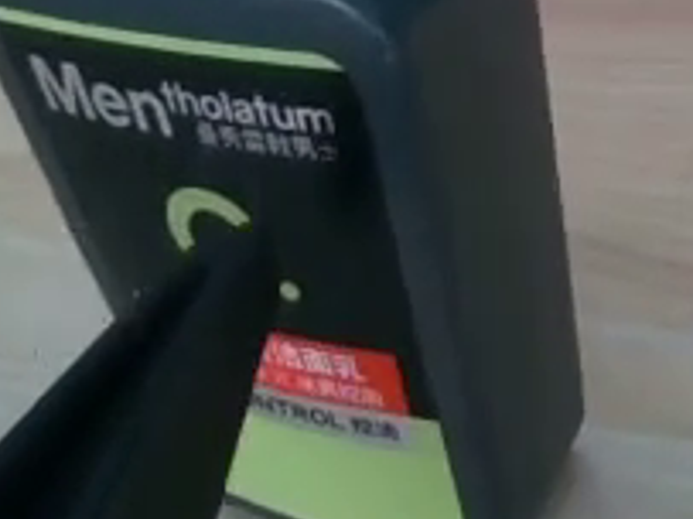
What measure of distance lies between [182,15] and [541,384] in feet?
0.24

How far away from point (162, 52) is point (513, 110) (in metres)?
0.04

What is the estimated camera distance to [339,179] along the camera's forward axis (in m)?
0.13

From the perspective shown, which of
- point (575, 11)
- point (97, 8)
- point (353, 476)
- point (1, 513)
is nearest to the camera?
point (1, 513)

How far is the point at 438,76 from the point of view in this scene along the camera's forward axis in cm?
12.6

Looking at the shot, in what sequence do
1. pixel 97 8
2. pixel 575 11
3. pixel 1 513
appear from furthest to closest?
pixel 575 11 > pixel 97 8 > pixel 1 513

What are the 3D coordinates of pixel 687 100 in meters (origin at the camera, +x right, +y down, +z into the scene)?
(0.084, -0.040, 0.270)

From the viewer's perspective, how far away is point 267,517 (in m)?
0.19

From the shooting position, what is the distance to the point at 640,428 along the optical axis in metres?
0.19

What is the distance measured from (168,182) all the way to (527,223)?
0.04 metres

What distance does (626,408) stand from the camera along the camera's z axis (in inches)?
7.75

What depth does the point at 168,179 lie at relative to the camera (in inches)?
5.70

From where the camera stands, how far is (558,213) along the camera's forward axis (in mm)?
158

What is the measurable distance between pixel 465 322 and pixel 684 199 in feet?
0.38

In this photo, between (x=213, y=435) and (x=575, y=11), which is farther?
(x=575, y=11)

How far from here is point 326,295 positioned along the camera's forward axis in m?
0.14

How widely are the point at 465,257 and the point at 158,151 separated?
38 millimetres

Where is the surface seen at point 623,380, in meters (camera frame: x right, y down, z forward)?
(0.051, 0.023, 0.202)

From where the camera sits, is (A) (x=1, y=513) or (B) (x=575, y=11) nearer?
(A) (x=1, y=513)

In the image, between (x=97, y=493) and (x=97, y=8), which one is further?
(x=97, y=8)

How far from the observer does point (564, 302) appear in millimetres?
167

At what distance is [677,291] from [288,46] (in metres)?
0.12

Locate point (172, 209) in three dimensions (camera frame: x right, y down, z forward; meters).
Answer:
(-0.020, -0.006, 0.148)
